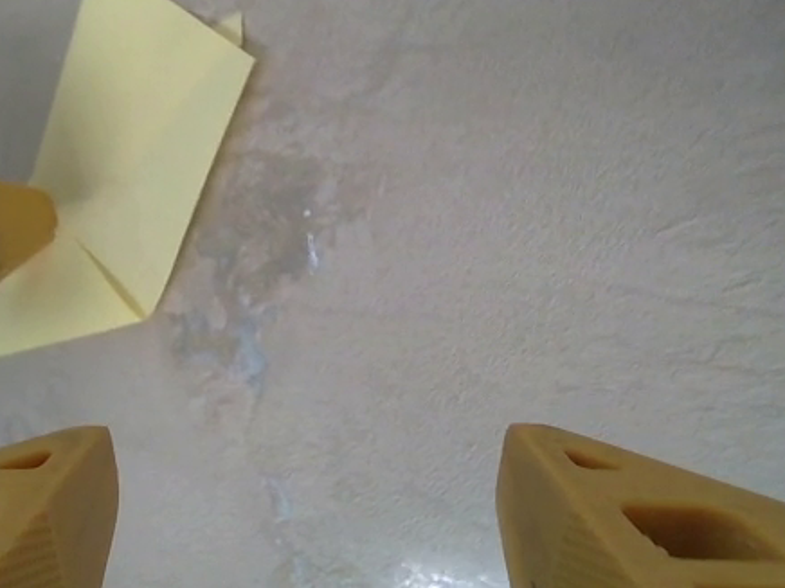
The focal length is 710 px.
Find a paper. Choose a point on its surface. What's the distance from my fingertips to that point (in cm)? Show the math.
Where the fingertips would meet: at (308, 457), depth ≈ 9.4 cm
Paper: at (130, 135), depth ≈ 26.8 cm
Ahead = object depth − fingertip depth = 26.8 − 9.4 = 17.4 cm
Right of the fingertips ≈ -6.6 cm
Down from the fingertips ≈ -5.9 cm
Straight-line distance = √(ahead² + right² + down²) = √(17.4² + (-6.6)² + (-5.9)²) = 19.5 cm
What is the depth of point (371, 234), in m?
0.200
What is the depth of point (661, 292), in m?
0.153
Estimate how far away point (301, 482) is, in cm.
21.3
